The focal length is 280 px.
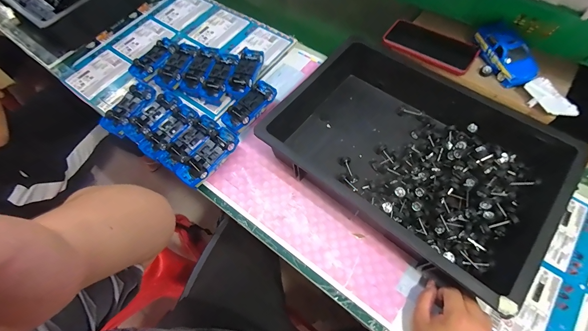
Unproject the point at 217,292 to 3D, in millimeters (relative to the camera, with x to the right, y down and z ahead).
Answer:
(-159, 264, 568)

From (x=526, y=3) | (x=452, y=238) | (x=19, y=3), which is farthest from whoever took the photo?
(x=19, y=3)

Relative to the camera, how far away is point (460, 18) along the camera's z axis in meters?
0.546

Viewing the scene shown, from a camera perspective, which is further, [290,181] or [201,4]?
[201,4]

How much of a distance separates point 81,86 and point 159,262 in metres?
0.493

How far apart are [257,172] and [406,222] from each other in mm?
284

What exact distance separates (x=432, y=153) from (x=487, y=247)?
0.571 feet

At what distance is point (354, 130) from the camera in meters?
0.567

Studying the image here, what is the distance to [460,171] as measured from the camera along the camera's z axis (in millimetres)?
485

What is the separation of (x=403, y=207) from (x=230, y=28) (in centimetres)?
62.6

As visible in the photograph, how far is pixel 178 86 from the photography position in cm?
62.4

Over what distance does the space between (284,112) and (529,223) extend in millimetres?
416

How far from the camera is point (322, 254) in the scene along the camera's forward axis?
46.3 cm

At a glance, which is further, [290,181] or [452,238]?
[290,181]

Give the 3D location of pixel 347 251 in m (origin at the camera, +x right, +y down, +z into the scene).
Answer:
(0.091, 0.145, 0.464)

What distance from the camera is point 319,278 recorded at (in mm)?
450

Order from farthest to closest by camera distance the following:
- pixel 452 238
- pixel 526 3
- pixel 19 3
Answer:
1. pixel 19 3
2. pixel 526 3
3. pixel 452 238

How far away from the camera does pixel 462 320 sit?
0.349m

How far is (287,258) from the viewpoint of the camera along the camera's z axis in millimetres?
467

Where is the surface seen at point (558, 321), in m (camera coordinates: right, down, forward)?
(0.389, 0.229, 0.406)

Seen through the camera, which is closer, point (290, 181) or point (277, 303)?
point (290, 181)

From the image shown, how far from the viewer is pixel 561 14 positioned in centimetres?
48.9

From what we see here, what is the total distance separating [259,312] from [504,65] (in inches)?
25.96
